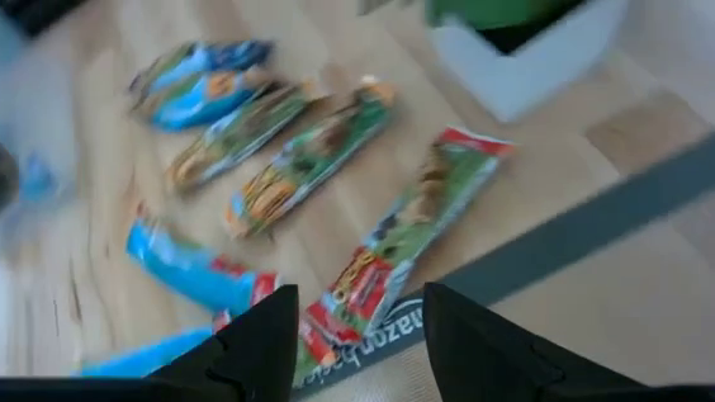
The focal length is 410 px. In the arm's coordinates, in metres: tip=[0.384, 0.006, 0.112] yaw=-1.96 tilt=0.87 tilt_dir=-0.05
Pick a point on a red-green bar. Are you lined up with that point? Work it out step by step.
Red-green bar: pixel (417, 235)
Going straight down, the gripper lands at: (433, 364)
Error right in the image ≈ 0.003 m
Error up in the image ≈ 0.059 m
Image right, in the arm's axes = (cos(yaw), sin(yaw)) = (cos(-1.96), sin(-1.96)) = (-0.379, -0.925)
Image up, in the arm's axes = (-sin(yaw), cos(yaw)) = (0.925, -0.379)
Move = error right · image right + error up · image up = 0.003 · (-0.379, -0.925) + 0.059 · (0.925, -0.379) = (0.053, -0.025) m
Goal = tip + move = (0.384, 0.006) + (0.053, -0.025) = (0.437, -0.019) m
Distance to move = √(0.053² + (-0.025)²) = 0.059 m
Lined up (within 0.02 m)? 0.059 ≥ 0.02, so no
